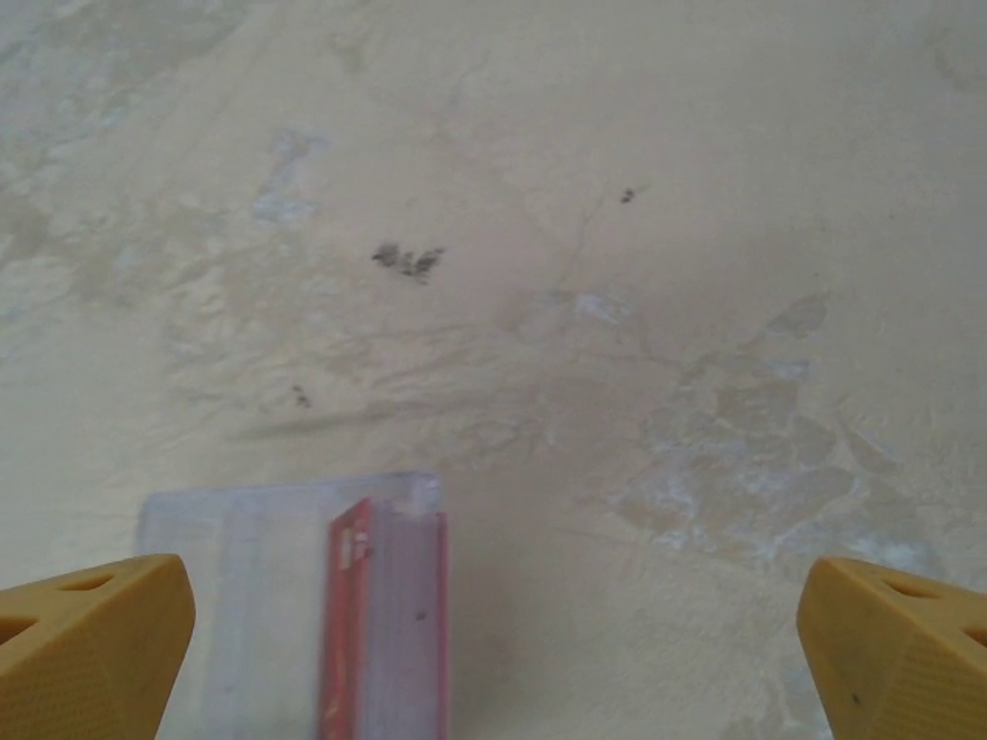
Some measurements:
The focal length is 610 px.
How far is the credit card seen at (386, 617) laterally from where the fingertips are?
Options: 2.5 cm to the right | 2.5 cm to the left
-> 2.5 cm to the left
For a straight-on approach to the card holder seen at (249, 588), what lateral and vertical repositioning does the gripper need first?
Options: 9.1 cm to the right, then 10.1 cm down | 9.1 cm to the left, then 10.1 cm down | 9.1 cm to the left, then 10.1 cm up | 9.1 cm to the right, then 10.1 cm up
-> 9.1 cm to the left, then 10.1 cm down
The credit card seen at (386, 617): still ahead of the fingertips after they advance 4 cm in the direction they face?
Options: Yes | No
-> No
In the gripper frame, what's the up/down move from the current aim to the credit card seen at (386, 617)?
Options: 4.2 cm down | 4.2 cm up
-> 4.2 cm down
